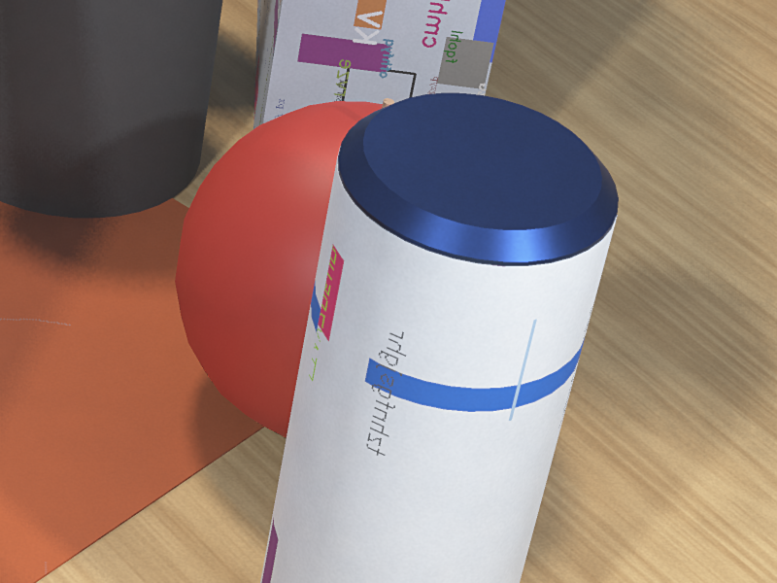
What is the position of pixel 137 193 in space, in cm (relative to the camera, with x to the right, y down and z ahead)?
(-6.6, -2.6, 65.1)

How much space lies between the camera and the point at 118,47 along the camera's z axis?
619mm

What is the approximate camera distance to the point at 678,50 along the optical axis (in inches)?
30.50

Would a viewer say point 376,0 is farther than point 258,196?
Yes

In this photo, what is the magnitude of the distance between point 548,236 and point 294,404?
0.241 ft

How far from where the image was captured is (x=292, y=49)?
641mm

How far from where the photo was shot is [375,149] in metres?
0.452

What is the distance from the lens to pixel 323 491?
47.9cm

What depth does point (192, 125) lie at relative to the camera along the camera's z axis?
65.5 cm

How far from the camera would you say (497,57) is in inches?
29.62

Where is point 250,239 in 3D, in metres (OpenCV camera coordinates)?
(-0.031, -0.012, 0.547)

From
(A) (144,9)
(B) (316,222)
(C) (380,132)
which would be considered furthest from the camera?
(A) (144,9)

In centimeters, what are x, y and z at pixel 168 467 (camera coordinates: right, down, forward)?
(-5.1, 4.1, 57.5)

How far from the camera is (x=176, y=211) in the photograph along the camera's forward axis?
2.160 feet

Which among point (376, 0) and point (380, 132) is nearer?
point (380, 132)

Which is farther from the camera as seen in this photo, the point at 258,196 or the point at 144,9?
the point at 144,9

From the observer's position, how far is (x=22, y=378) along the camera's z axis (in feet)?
1.943

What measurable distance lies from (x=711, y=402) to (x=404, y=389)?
193 millimetres

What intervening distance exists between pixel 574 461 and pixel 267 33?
159mm

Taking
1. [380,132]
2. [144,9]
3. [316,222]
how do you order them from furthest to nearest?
[144,9] → [316,222] → [380,132]

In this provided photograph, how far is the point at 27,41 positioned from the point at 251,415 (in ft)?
0.391

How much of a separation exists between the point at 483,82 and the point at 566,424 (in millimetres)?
97

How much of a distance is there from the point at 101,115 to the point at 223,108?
79mm
